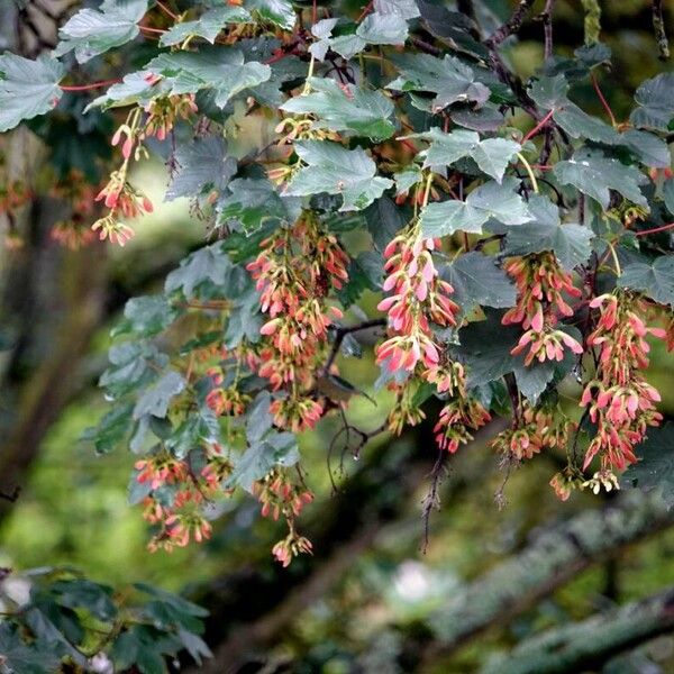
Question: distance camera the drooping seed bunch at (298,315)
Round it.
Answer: 5 ft

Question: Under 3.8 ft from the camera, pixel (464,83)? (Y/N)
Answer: N

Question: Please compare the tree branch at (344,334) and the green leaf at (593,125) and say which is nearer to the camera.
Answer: the green leaf

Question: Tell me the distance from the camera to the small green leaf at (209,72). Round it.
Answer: 5 ft

